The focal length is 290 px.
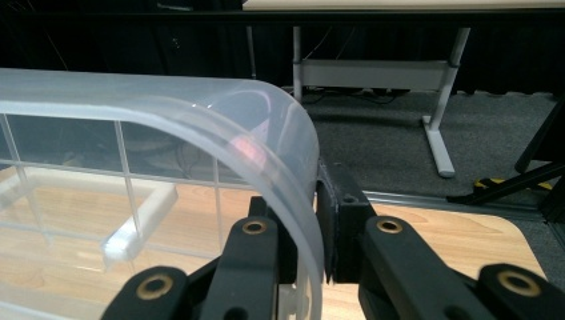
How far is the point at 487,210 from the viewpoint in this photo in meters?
1.161

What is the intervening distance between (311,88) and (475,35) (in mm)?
1018

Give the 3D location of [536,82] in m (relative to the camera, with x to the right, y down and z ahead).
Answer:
(1.616, -0.496, 1.828)

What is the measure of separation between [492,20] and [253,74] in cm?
146.4

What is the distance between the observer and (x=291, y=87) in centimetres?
203.7

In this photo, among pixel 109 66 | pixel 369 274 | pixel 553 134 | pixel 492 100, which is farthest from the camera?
pixel 492 100

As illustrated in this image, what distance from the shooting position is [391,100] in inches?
74.88

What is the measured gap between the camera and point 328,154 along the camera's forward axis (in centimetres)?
152.8

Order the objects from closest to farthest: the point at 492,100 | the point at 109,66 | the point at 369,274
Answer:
1. the point at 369,274
2. the point at 109,66
3. the point at 492,100

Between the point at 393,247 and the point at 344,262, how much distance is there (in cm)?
1.8

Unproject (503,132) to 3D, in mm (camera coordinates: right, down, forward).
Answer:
(1232, -152, 1601)

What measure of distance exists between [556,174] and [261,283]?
1.392m

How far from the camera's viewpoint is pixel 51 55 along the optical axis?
45.25 inches

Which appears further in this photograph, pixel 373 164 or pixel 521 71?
pixel 521 71

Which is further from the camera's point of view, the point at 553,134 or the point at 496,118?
the point at 496,118

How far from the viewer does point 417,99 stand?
1.900 m

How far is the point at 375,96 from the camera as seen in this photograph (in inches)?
77.05

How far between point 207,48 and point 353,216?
1.919m

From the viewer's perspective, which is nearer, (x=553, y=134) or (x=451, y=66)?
(x=553, y=134)

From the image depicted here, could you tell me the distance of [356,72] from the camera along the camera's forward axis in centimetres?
152.0

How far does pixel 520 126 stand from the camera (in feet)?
5.366

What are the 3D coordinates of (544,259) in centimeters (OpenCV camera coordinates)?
(91.1, 34.5, 100.1)
